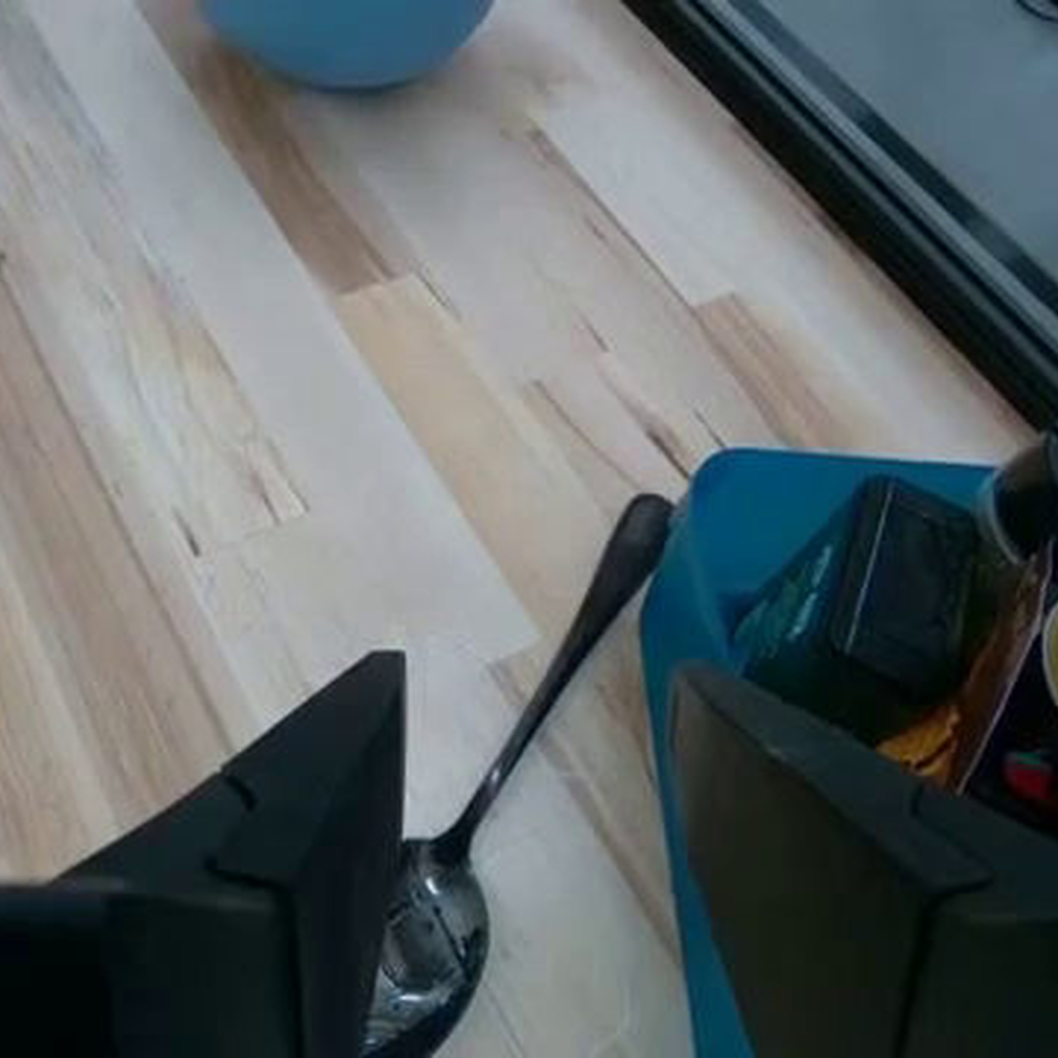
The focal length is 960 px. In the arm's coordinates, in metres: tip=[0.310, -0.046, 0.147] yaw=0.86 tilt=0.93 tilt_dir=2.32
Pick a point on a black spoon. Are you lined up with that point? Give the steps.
Black spoon: at (436, 944)
Where the gripper would land if lowered vertically: (408, 923)
Offset right in the picture: about 0.007 m
Offset up in the picture: about -0.004 m
Picture right, in the arm's axes = (cos(yaw), sin(yaw)) = (cos(0.86), sin(0.86)) = (0.652, 0.758)
Picture up, in the arm's axes = (-sin(yaw), cos(yaw)) = (-0.758, 0.652)
Move = offset right * picture right + offset up * picture up = 0.007 * (0.652, 0.758) + (-0.004) * (-0.758, 0.652) = (0.008, 0.003) m
Target = tip + move = (0.310, -0.046) + (0.008, 0.003) = (0.318, -0.043) m
Length of the move = sqrt(0.008^2 + 0.003^2) = 0.009 m
Lined up (within 0.02 m)? 0.009 < 0.02, so yes
